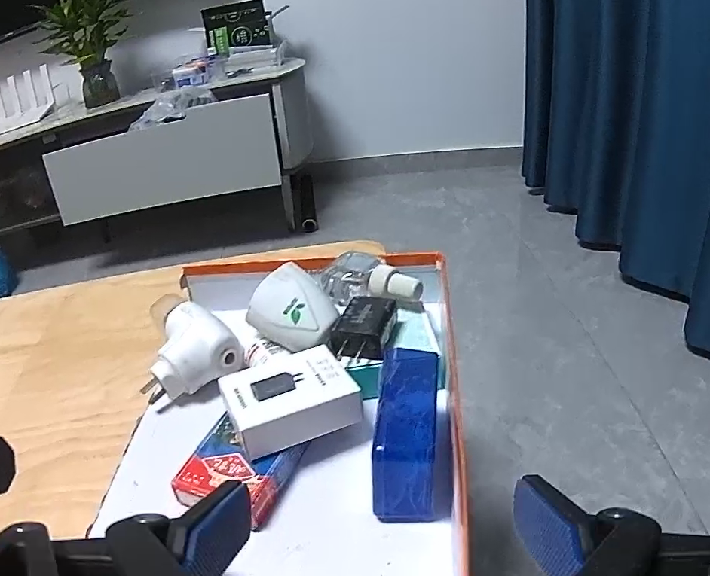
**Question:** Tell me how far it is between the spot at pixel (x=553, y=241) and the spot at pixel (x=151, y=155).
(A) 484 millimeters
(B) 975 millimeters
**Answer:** B

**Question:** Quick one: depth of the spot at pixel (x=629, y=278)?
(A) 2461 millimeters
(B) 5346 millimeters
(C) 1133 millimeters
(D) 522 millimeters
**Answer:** C

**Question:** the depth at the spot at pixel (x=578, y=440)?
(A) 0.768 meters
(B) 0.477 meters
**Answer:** A

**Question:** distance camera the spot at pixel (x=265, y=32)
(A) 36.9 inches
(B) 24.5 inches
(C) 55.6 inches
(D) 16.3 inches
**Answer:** C

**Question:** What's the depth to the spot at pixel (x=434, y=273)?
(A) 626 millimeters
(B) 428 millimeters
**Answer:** B

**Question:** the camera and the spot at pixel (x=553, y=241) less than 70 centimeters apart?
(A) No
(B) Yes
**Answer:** A

